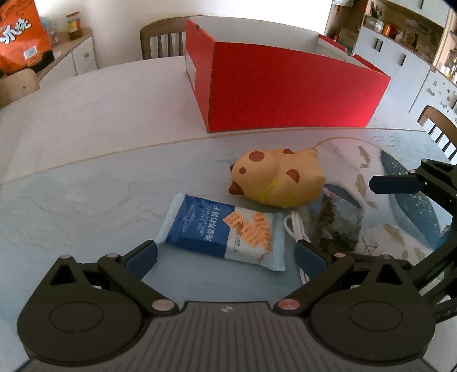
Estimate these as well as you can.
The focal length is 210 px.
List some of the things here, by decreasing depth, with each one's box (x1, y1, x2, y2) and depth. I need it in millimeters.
1. wooden chair: [140, 16, 192, 60], 708 mm
2. white cabinet: [73, 37, 95, 74], 593 mm
3. red cardboard box: [186, 16, 390, 132], 185 mm
4. white cable: [283, 211, 310, 284], 163 mm
5. blue cracker packet: [155, 193, 285, 271], 154 mm

